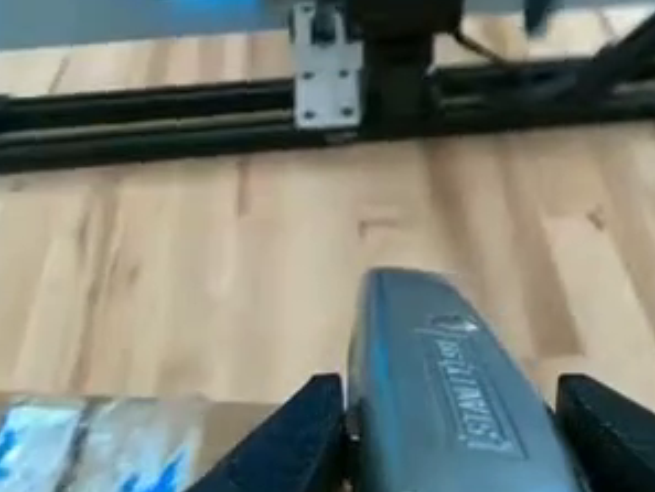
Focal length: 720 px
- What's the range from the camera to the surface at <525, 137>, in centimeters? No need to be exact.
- 58 centimeters
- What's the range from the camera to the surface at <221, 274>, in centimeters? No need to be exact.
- 50 centimeters
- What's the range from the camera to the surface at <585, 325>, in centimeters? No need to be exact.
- 44 centimeters
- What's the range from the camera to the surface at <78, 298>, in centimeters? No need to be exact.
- 50 centimeters
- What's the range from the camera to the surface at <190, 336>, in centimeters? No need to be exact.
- 47 centimeters
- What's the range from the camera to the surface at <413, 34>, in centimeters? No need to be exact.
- 52 centimeters
